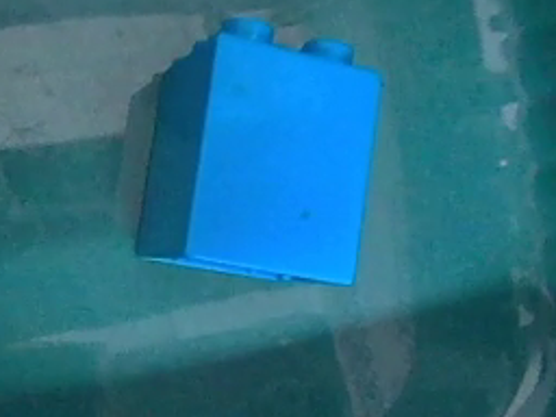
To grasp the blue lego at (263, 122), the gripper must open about 4 centimeters.
